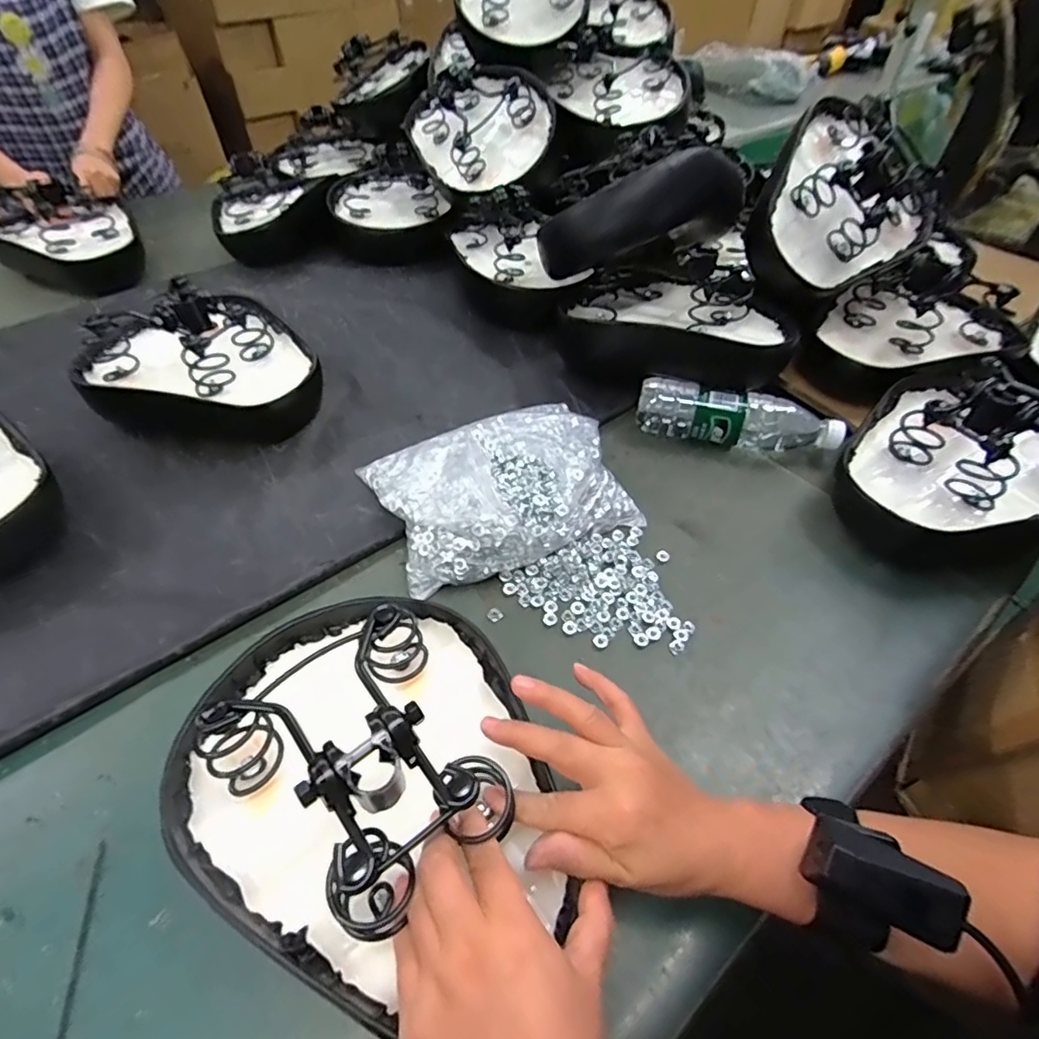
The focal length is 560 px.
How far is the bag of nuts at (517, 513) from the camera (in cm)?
57.8
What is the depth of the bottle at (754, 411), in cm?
65.1
